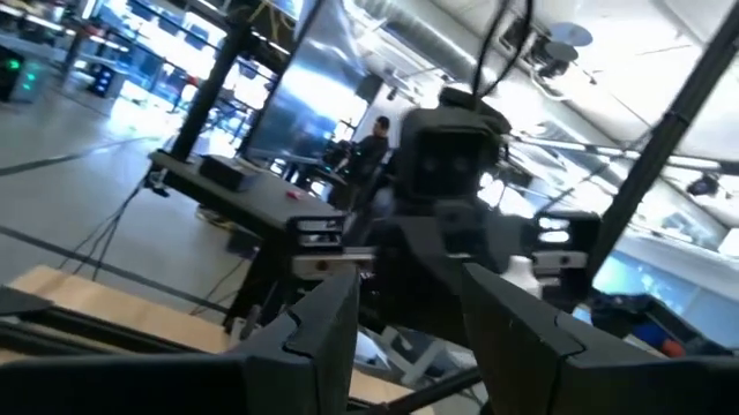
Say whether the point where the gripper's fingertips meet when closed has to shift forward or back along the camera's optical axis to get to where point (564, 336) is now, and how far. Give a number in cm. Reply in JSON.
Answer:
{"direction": "back", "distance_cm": 4.6}

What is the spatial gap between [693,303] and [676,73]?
2.408m

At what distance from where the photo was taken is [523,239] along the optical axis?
0.673 ft

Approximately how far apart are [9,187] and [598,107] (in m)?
4.813

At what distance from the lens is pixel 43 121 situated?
3.519m

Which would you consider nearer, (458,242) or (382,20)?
(458,242)

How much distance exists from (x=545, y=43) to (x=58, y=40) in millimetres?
4838

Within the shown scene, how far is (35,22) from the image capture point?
363.4 cm

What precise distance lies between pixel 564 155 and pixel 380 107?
6.915 ft

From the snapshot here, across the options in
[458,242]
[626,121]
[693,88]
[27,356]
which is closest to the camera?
[458,242]

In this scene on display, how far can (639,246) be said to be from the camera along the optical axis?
4.078 metres

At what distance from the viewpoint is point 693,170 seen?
357.9 centimetres

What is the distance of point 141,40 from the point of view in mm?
4161

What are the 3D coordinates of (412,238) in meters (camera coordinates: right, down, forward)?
(0.020, 0.013, 0.187)

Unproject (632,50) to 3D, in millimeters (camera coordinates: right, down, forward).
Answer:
(2018, -1255, 2875)

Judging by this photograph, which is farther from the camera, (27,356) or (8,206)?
(8,206)

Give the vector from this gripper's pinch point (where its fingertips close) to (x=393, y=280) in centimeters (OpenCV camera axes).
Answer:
(0.0, 1.6, 8.0)

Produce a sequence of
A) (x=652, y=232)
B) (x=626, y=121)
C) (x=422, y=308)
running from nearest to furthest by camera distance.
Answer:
(x=422, y=308) < (x=626, y=121) < (x=652, y=232)

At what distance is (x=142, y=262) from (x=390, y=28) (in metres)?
3.228

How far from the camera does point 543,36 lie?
117.65 inches

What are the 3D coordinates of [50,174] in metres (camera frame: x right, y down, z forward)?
(-2.324, -0.265, 2.666)

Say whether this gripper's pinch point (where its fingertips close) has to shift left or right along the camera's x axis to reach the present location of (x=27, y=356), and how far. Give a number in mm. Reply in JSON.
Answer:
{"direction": "left", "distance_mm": 407}

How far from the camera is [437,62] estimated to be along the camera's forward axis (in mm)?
3997

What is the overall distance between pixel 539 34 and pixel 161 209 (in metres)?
3.434

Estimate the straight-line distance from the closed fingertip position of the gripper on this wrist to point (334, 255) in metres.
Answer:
0.103

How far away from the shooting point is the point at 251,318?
66.6 centimetres

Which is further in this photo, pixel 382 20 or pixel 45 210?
pixel 382 20
